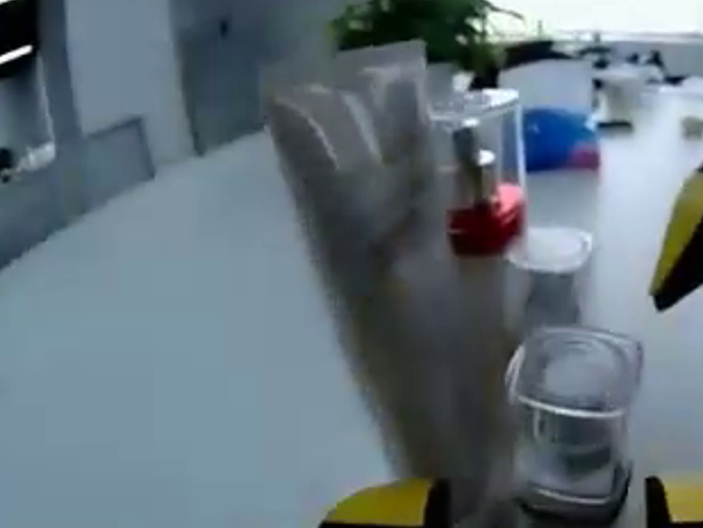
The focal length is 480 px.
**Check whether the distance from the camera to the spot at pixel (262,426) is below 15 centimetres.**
no

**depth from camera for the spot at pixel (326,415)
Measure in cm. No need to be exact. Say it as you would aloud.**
twenty-seven centimetres

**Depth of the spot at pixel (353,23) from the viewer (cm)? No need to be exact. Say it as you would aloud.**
ninety centimetres

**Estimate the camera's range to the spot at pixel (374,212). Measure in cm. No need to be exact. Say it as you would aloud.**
eleven centimetres

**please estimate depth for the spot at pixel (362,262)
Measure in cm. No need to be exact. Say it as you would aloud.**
eleven centimetres

